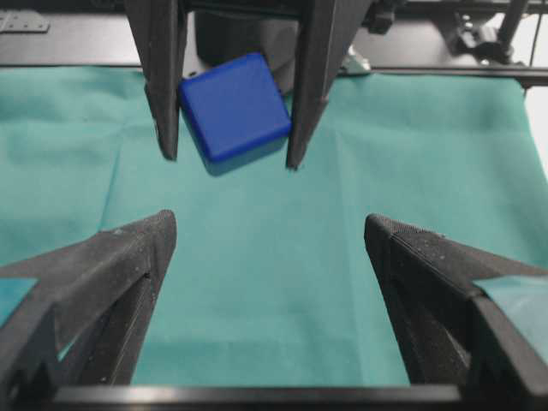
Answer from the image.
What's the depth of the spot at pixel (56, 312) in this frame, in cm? The spot at pixel (56, 312) sits about 9.0 cm away.
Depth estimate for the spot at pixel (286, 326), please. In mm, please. Estimated at 471 mm.
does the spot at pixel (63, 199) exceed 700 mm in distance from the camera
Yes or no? no
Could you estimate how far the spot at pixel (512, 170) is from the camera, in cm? 59.4 cm or so.
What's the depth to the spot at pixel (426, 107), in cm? 64.8 cm, roughly.
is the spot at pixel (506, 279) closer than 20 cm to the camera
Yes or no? yes
